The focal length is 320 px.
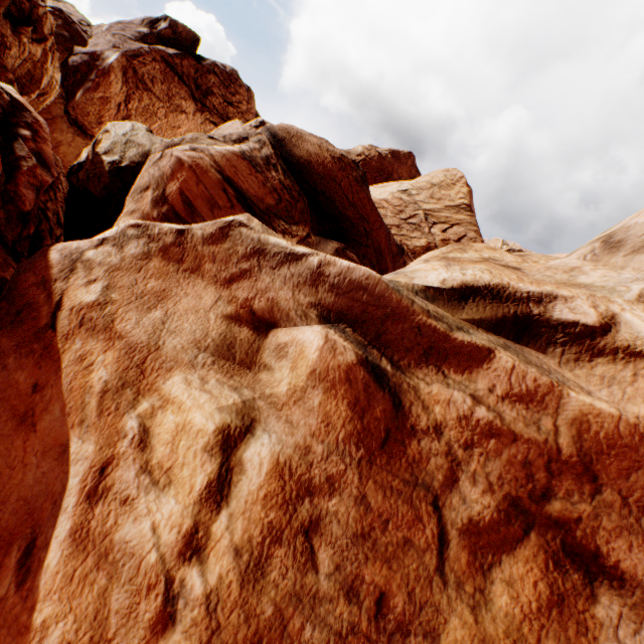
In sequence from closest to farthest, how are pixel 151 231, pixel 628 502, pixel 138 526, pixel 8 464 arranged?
pixel 628 502 < pixel 138 526 < pixel 8 464 < pixel 151 231

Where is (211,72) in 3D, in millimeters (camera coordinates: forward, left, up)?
(31922, 10923, 24690)

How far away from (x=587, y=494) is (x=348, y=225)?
32.2ft

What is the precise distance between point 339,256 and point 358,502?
793 centimetres

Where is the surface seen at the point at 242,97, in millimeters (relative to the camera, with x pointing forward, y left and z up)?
(34312, 8525, 23965)

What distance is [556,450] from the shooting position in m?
3.22

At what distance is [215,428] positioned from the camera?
12.6ft

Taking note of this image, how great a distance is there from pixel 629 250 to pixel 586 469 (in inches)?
118

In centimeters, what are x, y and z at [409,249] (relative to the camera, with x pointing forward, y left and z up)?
(3669, -992, 831)

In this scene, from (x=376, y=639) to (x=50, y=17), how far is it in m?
20.1

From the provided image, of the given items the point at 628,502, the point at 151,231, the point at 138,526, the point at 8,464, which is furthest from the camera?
the point at 151,231

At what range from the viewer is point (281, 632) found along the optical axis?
118 inches

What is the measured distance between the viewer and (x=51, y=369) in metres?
4.37

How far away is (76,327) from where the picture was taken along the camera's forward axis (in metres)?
4.55

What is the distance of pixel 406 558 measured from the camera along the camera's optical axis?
10.6 ft

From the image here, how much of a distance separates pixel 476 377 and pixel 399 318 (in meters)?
1.10

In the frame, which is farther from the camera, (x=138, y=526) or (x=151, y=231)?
(x=151, y=231)

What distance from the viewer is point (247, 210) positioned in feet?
31.6

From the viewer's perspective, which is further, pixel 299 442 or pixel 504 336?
pixel 504 336

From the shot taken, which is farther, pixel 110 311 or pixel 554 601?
pixel 110 311

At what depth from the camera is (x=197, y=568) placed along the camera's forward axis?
318 cm

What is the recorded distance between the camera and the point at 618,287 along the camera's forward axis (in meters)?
3.96

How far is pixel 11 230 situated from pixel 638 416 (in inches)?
433
